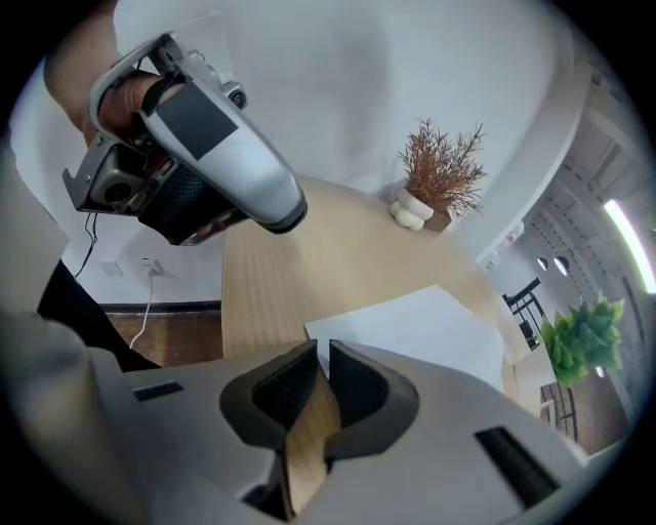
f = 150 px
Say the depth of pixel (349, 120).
about 12 inches
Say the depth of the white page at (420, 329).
about 6 inches
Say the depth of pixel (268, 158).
about 2 inches
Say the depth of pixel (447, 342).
about 6 inches
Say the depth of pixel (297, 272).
about 6 inches
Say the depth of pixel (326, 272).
about 7 inches
